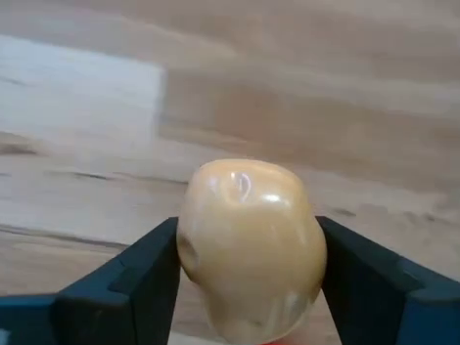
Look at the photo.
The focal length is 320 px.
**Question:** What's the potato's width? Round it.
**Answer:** 4 cm

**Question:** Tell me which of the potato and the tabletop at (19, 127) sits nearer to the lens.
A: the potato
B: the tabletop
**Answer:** A

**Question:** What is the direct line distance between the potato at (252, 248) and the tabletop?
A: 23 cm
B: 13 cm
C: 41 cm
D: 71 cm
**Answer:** B

